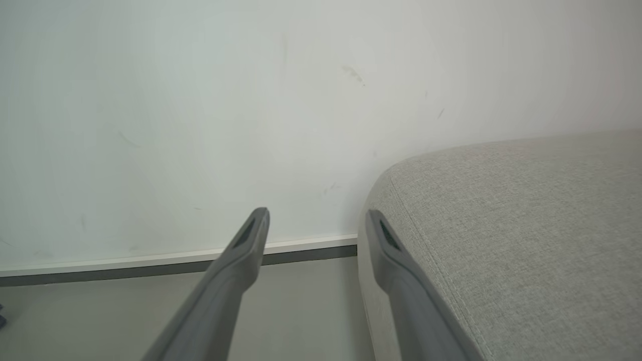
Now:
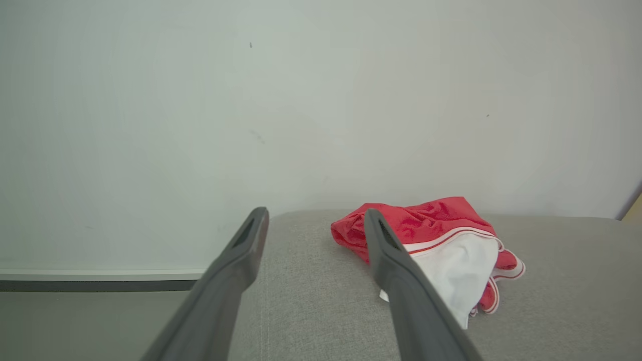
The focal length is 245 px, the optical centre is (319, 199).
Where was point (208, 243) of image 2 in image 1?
[307, 212]
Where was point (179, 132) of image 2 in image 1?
[265, 85]
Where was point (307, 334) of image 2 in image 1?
[541, 307]
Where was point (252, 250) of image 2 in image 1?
on the gripper
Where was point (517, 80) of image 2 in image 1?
out of view
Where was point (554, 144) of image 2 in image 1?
out of view
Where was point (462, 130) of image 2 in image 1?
out of view
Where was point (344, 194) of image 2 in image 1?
[464, 131]
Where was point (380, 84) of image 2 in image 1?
out of view
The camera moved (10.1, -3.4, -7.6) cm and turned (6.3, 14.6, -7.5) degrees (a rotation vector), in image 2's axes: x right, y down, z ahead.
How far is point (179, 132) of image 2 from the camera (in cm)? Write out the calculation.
Match in image 1: (265, 85)
Lens distortion: small
With the camera's turn undone = (265, 85) rotated by (-6.3, -14.6, 7.5) degrees = (214, 98)
Disparity in x = 214 - 179 = 35 px
Pixels from centre = 214 - 319 = -105 px
Depth = (focal length * move right - pixels from centre * move ahead) / disparity = (245 * 10.1 - (-105) * (-7.6)) / 35 = (2474.5 - 798) / 35 = 1676.5 / 35 = 47.9 cm
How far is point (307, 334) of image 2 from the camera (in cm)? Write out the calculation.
Match in image 1: (541, 307)
Lens distortion: too large to triangulate
Depth: about 24.2 cm
